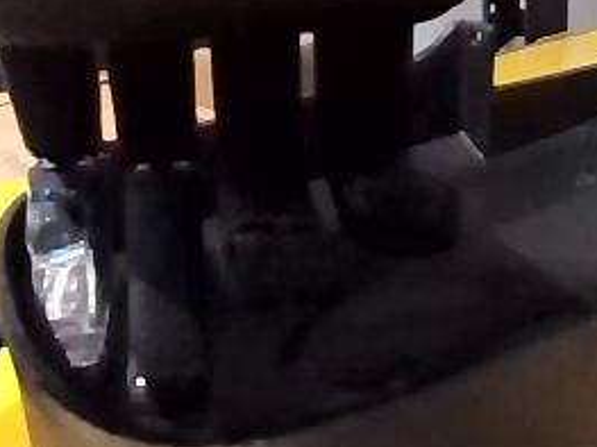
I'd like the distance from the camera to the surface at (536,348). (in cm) Around 9.5 cm.
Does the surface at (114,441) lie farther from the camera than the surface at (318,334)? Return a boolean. false
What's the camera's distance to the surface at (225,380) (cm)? Around 9.2 cm.
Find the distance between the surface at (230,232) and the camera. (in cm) The depth is 11.3 cm.
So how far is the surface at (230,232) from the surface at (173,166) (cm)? ~1.6 cm
